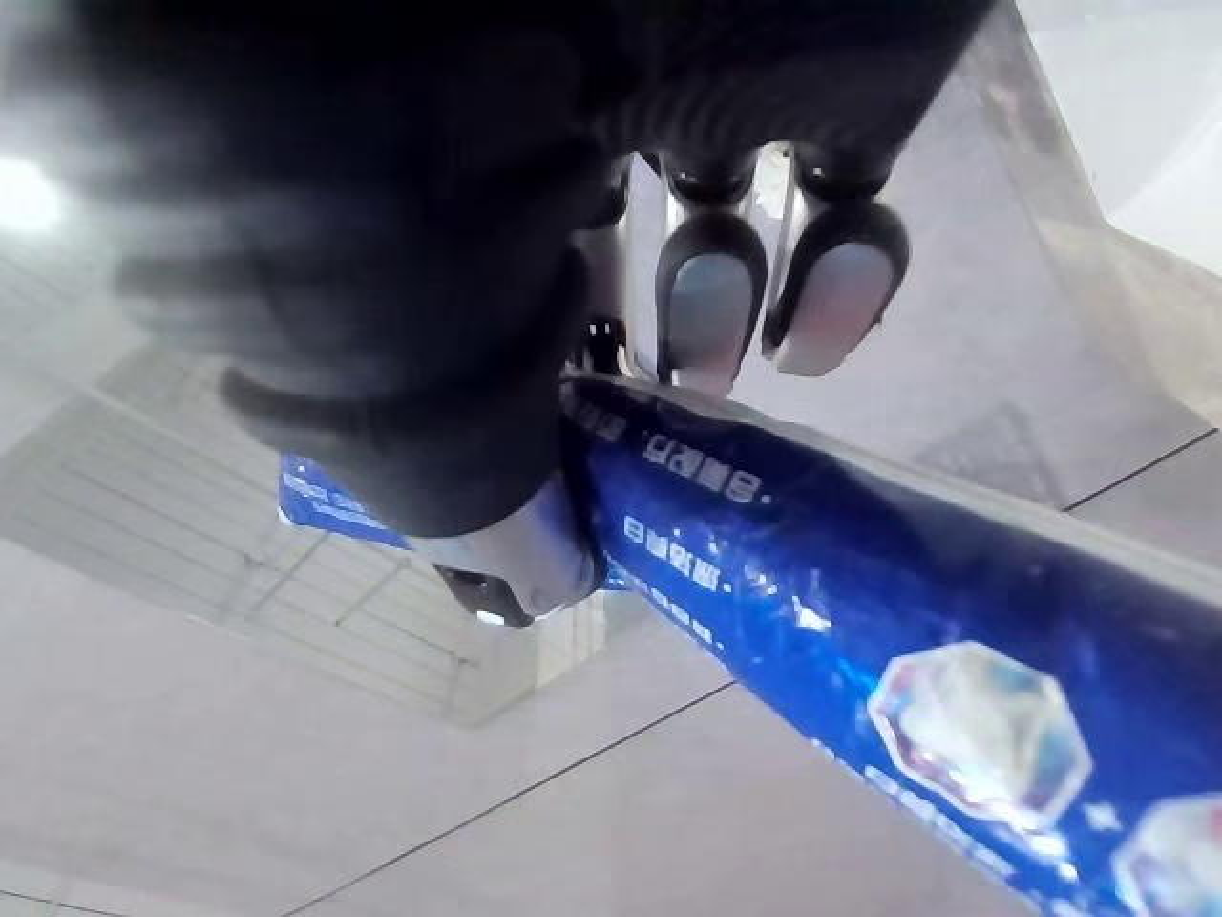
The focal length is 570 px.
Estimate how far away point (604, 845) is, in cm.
66.2
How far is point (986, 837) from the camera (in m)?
0.066
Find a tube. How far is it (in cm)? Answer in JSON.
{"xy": [839, 574], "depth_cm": 7.0}
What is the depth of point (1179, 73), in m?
0.238
